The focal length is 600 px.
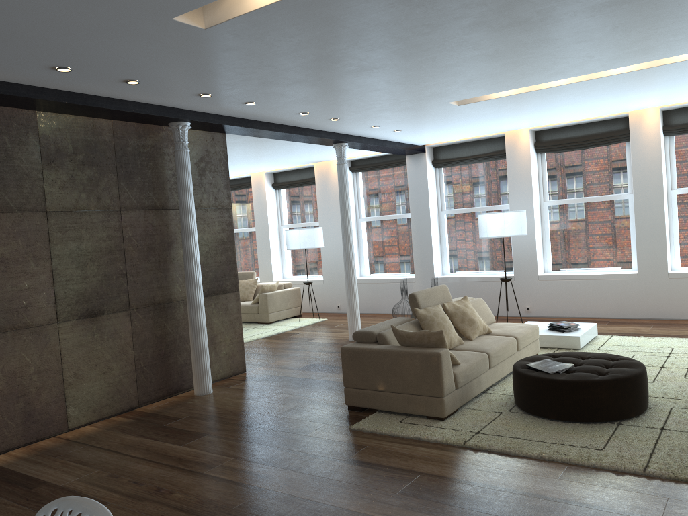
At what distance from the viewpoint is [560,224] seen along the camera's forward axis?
9.60 metres

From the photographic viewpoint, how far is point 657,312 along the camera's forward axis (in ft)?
28.2

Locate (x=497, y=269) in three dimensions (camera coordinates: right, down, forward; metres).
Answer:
(2.64, 0.20, 10.26)

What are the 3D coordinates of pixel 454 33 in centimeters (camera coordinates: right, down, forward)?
(81, -164, 435)

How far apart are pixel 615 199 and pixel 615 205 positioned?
103mm

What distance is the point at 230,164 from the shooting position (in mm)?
10847

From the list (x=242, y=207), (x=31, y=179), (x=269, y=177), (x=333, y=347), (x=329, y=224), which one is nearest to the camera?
(x=31, y=179)

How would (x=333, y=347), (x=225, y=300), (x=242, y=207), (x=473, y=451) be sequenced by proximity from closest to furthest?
(x=473, y=451), (x=225, y=300), (x=333, y=347), (x=242, y=207)

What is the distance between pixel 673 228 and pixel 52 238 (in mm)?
8134

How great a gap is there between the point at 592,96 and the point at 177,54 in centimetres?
505

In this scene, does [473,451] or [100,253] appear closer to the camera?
[473,451]

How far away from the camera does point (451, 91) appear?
626 cm

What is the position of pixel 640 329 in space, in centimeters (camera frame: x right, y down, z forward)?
(398, 96, 800)

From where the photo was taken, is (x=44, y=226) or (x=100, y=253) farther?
(x=100, y=253)

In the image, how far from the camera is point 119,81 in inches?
193

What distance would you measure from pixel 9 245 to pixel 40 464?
1828mm

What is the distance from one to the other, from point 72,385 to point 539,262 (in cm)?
710

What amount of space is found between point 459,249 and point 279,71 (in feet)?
20.9

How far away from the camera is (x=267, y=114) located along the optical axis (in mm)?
6696

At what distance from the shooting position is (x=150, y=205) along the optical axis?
6240 millimetres

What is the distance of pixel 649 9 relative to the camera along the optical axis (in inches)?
163

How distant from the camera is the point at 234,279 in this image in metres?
7.19
